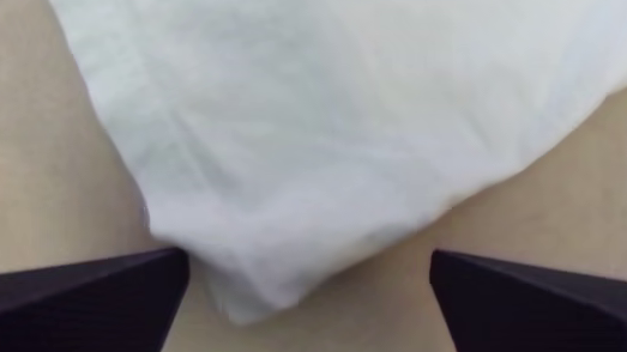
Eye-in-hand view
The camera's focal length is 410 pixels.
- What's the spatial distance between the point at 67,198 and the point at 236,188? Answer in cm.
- 6 cm
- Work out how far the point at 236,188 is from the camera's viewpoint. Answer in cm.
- 12 cm
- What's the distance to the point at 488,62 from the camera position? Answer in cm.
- 13 cm
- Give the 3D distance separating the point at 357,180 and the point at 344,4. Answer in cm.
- 6 cm
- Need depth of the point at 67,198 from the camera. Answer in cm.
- 12 cm
